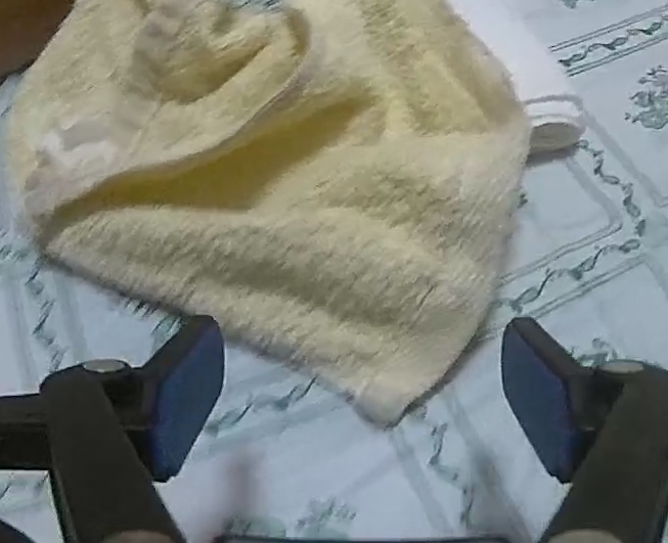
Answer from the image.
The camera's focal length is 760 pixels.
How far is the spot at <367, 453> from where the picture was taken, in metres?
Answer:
Estimated at 0.218 metres.
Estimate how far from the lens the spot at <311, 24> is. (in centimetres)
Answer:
That's 22.1 centimetres.
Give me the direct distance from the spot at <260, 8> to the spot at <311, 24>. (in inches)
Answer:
Estimated: 4.2 inches.
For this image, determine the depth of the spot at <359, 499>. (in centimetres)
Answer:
Roughly 21.1 centimetres from the viewpoint.
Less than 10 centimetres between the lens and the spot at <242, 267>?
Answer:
no
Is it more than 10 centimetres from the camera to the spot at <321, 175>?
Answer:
yes
